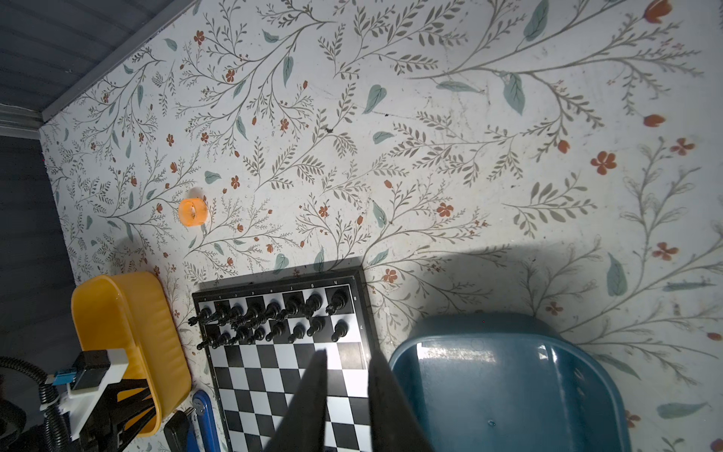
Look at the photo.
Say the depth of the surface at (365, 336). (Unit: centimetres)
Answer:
28.9
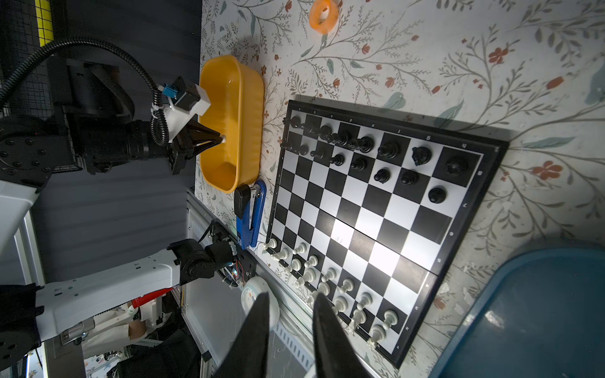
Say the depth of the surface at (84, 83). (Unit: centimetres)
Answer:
26.4
